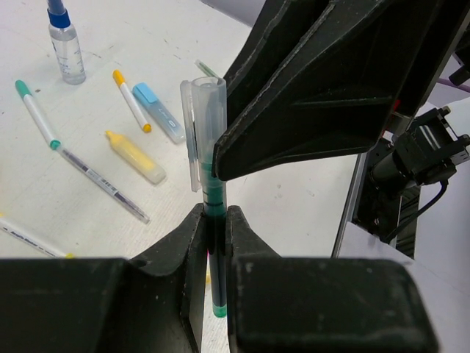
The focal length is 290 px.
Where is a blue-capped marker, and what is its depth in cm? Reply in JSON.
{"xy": [31, 104], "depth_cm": 38.7}
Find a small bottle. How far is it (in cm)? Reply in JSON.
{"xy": [62, 32], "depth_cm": 36.3}
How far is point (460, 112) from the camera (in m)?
0.352
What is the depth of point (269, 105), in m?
0.097
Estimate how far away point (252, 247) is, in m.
0.089
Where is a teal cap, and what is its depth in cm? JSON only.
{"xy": [22, 88], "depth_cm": 39.6}
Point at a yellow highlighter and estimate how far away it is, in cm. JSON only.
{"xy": [125, 147], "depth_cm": 38.9}
